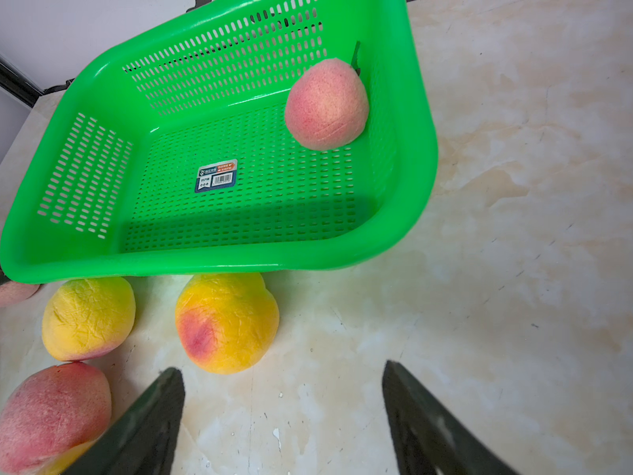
Prompt: How far does the hand need to go straight ahead to be even with the small label (meters)?
Response: 0.251 m.

Prompt: Ignoring left-right and up-down, how far ahead of the fingers along the gripper's pointing direction is the green basket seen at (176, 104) (meters)?
Response: 0.329 m.

Prompt: Left/right offset of the green basket with respect to the end effector (meters)?
Response: Left: 0.147 m.

Prompt: In the end effector frame, what up/down move lines me up with the green basket (meters)?
Response: Up: 0.069 m.

Prompt: How much left-right adjustment before the fingers are lined up with the small label (meters)?
Response: Left: 0.080 m.

